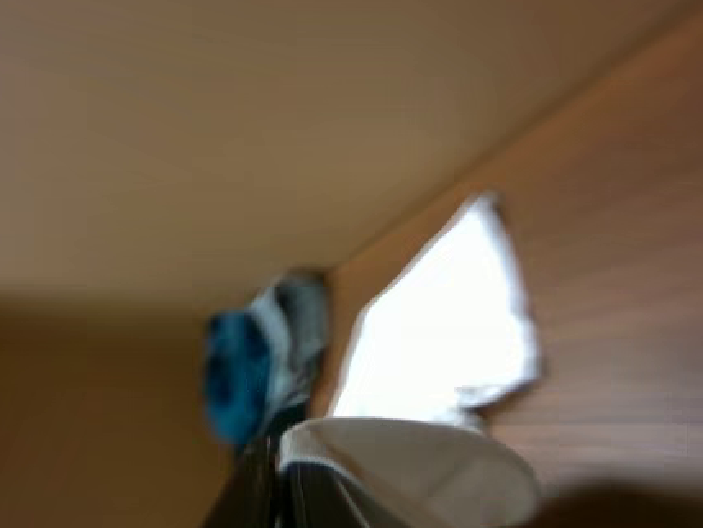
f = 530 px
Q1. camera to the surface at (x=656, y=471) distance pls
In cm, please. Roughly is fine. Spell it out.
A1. Twenty-nine centimetres.

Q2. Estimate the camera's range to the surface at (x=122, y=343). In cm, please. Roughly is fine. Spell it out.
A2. One hundred centimetres.

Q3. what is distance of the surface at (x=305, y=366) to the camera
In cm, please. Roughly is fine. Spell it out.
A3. Seventy-three centimetres.

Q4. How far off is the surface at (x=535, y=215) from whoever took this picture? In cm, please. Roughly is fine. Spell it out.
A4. Forty-one centimetres.

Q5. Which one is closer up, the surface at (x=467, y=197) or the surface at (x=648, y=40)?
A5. The surface at (x=648, y=40).

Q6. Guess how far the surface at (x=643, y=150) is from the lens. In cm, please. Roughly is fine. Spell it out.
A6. Thirty-four centimetres.

